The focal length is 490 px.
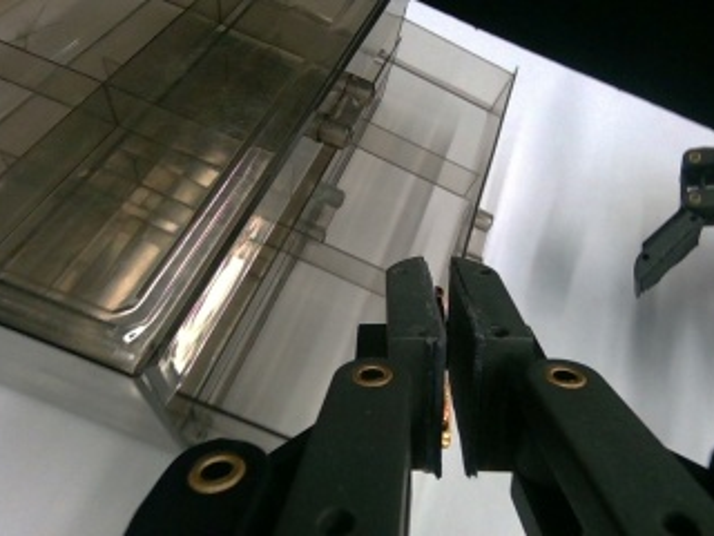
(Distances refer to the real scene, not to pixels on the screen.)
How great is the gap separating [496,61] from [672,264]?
0.702ft

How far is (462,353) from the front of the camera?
8.7cm

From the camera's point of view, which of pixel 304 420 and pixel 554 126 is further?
pixel 554 126

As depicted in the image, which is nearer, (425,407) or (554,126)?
(425,407)

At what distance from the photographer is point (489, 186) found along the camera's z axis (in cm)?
29.1

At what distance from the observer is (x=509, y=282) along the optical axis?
0.26m

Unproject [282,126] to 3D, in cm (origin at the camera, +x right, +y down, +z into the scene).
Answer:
(-2.2, -4.2, 14.6)

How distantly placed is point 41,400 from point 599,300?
0.27 metres

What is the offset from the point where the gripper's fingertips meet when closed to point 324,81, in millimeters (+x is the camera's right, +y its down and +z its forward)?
(-29, -69, 48)

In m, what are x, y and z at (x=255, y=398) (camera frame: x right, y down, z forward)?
(-0.042, 0.055, 0.207)

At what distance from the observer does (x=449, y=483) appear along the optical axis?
0.670 feet

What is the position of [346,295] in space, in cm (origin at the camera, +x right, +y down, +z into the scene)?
(-0.4, 1.4, 23.8)

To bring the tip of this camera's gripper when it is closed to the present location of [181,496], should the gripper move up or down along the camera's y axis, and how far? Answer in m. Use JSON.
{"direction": "down", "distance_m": 0.017}

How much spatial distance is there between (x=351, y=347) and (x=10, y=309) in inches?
5.58

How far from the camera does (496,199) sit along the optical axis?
28.7 cm

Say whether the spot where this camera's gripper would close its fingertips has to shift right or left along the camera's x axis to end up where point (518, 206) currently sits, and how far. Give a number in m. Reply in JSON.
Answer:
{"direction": "right", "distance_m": 0.080}

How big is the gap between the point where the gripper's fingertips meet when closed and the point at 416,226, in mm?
158

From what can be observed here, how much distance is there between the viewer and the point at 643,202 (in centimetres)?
30.9

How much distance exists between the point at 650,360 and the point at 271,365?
0.657 feet

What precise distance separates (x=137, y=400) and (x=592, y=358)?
0.22 metres

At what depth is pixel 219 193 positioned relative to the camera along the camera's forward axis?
13.1cm

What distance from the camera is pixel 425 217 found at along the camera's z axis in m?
0.27

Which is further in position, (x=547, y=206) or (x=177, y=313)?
(x=547, y=206)

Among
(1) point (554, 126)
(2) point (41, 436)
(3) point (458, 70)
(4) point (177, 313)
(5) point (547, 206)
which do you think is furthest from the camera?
(1) point (554, 126)

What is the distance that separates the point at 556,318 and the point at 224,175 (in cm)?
19.3

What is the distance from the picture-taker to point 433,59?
0.882 feet

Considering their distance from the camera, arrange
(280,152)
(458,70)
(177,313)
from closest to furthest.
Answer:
(177,313) < (280,152) < (458,70)
